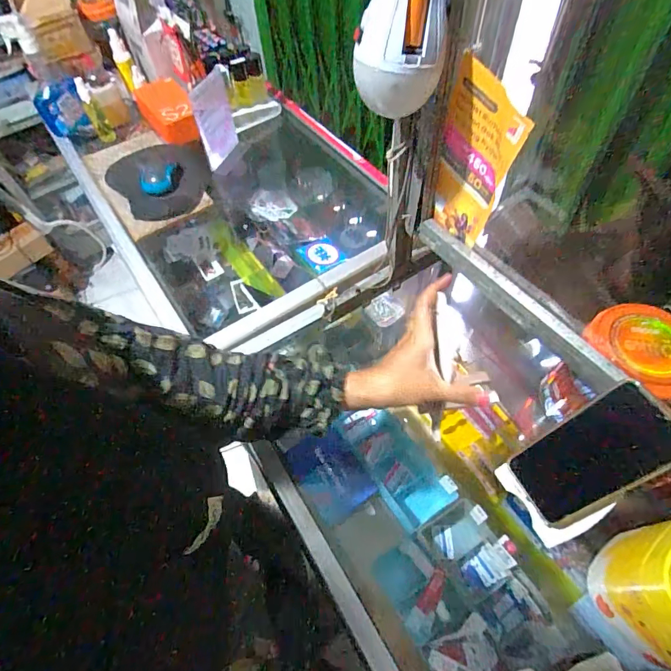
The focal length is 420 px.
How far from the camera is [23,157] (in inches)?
62.09

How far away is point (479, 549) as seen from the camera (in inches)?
22.69

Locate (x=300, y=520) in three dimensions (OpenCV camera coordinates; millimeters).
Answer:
(-42, 217, 491)

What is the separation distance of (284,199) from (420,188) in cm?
88.4

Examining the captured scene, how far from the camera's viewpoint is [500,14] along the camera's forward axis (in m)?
0.928

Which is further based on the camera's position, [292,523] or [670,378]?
[292,523]

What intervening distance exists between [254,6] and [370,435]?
5.261ft

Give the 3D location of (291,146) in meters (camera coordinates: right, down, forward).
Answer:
(-0.118, -0.503, 1.111)

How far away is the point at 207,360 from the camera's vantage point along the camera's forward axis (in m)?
0.392

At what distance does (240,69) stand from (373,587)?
99.1cm

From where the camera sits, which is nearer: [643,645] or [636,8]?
[643,645]

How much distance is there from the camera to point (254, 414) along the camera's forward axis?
40.3 centimetres

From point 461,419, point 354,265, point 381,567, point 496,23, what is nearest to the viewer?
point 381,567

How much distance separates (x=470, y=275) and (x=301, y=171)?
83.5cm

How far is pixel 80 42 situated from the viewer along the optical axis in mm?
893

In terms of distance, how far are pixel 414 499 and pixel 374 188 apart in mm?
584

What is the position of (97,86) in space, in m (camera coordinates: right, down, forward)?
(-0.497, -0.520, 0.873)

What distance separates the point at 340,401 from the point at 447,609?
0.351m

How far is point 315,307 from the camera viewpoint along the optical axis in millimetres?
654

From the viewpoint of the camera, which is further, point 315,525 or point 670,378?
point 315,525

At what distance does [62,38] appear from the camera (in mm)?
868

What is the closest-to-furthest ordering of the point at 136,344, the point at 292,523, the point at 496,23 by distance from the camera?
the point at 136,344 < the point at 292,523 < the point at 496,23

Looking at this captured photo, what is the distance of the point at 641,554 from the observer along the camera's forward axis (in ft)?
1.305
